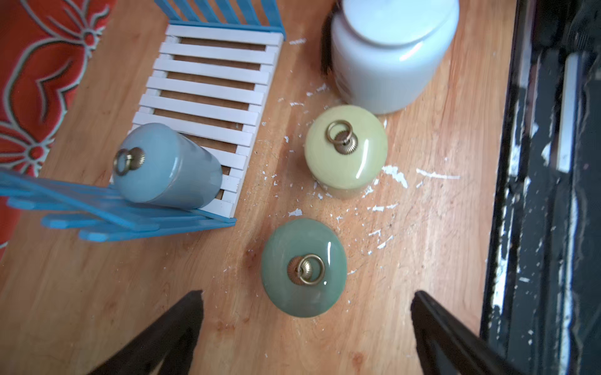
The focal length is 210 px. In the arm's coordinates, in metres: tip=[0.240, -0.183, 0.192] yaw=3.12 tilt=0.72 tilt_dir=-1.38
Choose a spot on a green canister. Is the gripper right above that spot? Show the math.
Green canister: at (303, 258)
Where the gripper would land: (322, 269)
Offset right in the picture ≈ -0.015 m
Offset up in the picture ≈ 0.009 m
Picture right, in the arm's axes = (cos(yaw), sin(yaw)) = (cos(3.12), sin(3.12)) = (-1.000, 0.022)
Picture up, in the arm's axes = (-sin(yaw), cos(yaw)) = (-0.022, -1.000)
Move = offset right × picture right + offset up × picture up = -0.015 × (-1.000, 0.022) + 0.009 × (-0.022, -1.000) = (0.015, -0.009) m
Goal = tip + move = (0.240, -0.183) + (0.015, -0.009) = (0.255, -0.192) m
Distance to move = √(0.015² + (-0.009)²) = 0.017 m
Lined up (within 0.02 m)? 0.017 < 0.02, so yes
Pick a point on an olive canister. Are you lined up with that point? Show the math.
Olive canister: at (347, 141)
Where the gripper would land: (322, 269)
Offset right in the picture ≈ 0.026 m
Offset up in the picture ≈ 0.105 m
Picture right, in the arm's axes = (cos(yaw), sin(yaw)) = (cos(3.12), sin(3.12)) = (-1.000, 0.022)
Picture up, in the arm's axes = (-sin(yaw), cos(yaw)) = (-0.022, -1.000)
Move = offset right × picture right + offset up × picture up = 0.026 × (-1.000, 0.022) + 0.105 × (-0.022, -1.000) = (-0.028, -0.104) m
Goal = tip + move = (0.240, -0.183) + (-0.028, -0.104) = (0.212, -0.287) m
Distance to move = √((-0.028)² + (-0.104)²) = 0.108 m
Lined up (within 0.02 m)? 0.108 ≥ 0.02, so no
